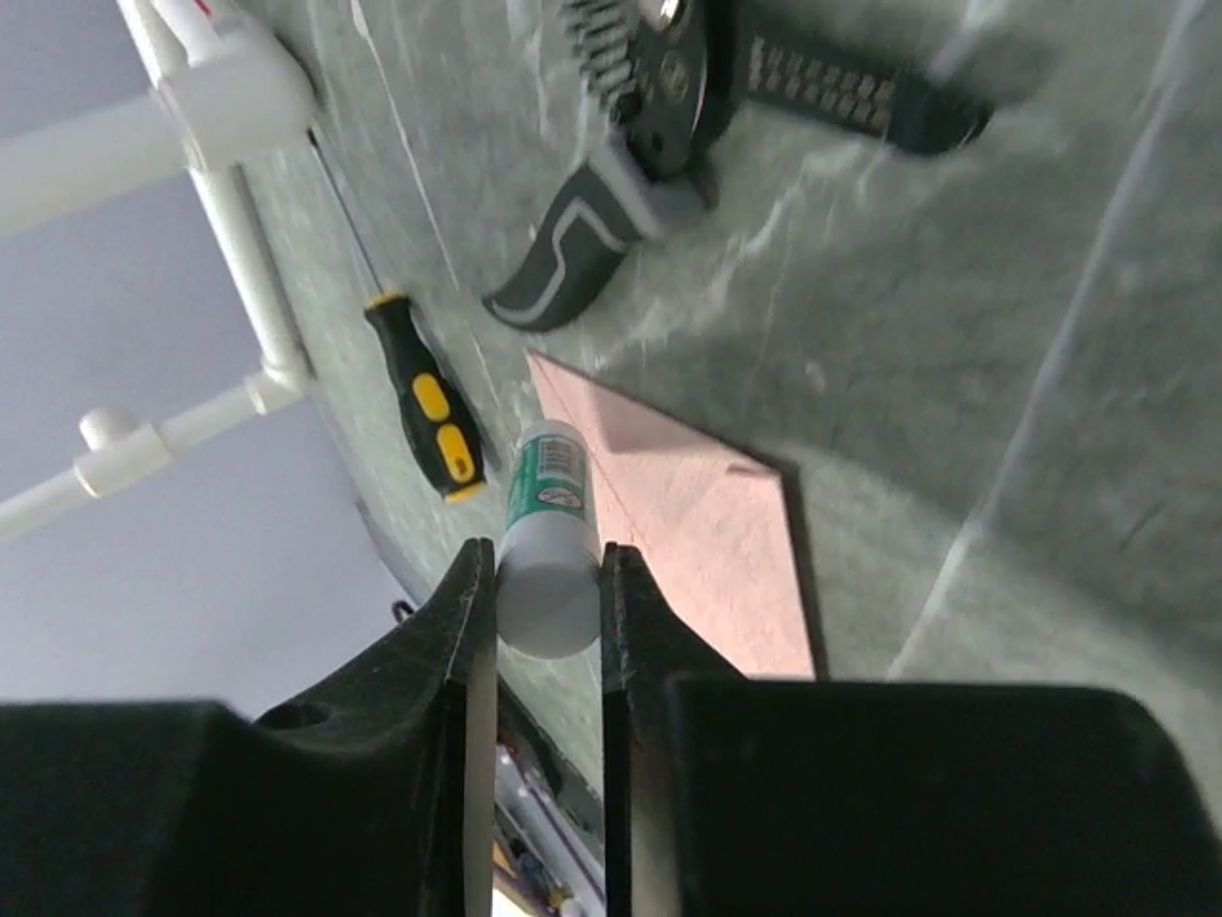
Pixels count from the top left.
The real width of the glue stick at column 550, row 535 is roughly 17 millimeters.
